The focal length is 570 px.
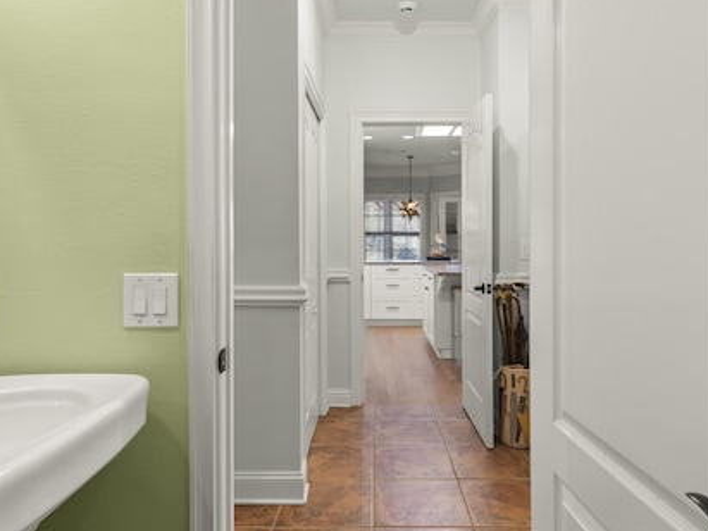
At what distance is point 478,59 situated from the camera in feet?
13.6

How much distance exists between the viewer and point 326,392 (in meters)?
4.07

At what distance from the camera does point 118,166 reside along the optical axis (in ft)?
4.32

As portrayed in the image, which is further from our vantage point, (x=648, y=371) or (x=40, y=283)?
(x=40, y=283)

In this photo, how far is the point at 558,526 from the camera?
1.07 meters

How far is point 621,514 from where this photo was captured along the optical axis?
0.82m

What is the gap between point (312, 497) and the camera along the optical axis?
2.70 m

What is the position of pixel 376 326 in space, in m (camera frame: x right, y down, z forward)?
(0.36, 0.95, 8.80)

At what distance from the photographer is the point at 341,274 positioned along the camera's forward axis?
13.5ft

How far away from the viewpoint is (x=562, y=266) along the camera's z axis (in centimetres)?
104

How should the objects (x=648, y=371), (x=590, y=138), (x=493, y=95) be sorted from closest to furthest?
(x=648, y=371) < (x=590, y=138) < (x=493, y=95)

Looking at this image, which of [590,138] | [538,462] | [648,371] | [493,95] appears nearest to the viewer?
[648,371]

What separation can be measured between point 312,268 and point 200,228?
2.17 meters

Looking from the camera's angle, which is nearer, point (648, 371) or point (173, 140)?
point (648, 371)

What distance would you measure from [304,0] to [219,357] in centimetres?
217

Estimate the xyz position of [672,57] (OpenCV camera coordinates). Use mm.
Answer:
(389, -253, 680)

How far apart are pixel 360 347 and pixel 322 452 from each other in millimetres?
1064

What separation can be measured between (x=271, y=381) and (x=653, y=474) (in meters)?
2.07

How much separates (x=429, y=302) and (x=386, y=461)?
13.5ft

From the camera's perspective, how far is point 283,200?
8.74ft

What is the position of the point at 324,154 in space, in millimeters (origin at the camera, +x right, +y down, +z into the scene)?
(-193, -749, 3846)

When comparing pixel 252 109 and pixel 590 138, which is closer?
pixel 590 138

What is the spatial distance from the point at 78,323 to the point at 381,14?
3293 millimetres
